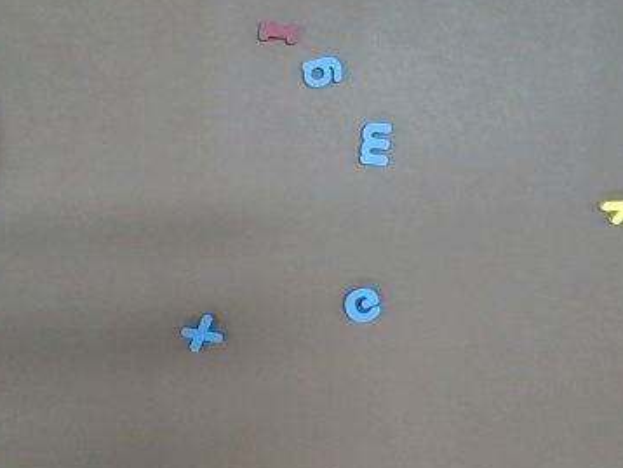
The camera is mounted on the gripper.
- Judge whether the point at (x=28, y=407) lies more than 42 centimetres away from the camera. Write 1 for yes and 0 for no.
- 1
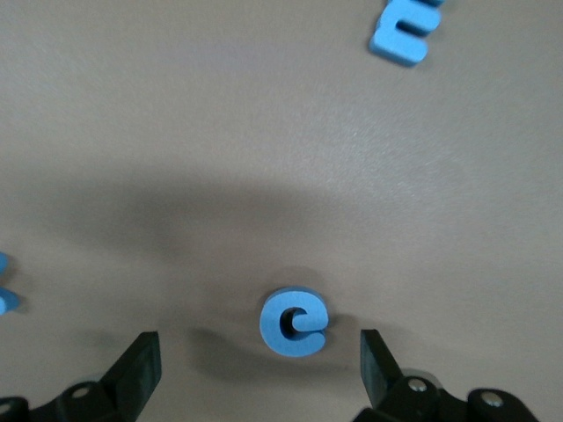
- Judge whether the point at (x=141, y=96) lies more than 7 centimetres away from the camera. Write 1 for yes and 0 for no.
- 1
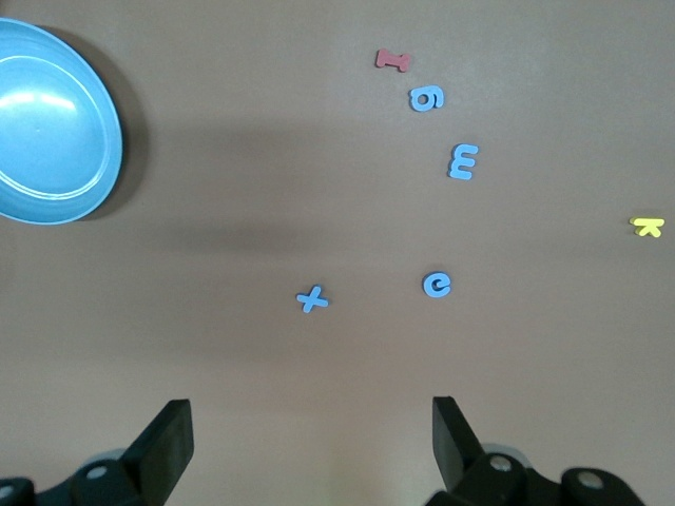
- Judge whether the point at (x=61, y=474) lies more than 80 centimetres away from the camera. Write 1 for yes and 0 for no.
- 0
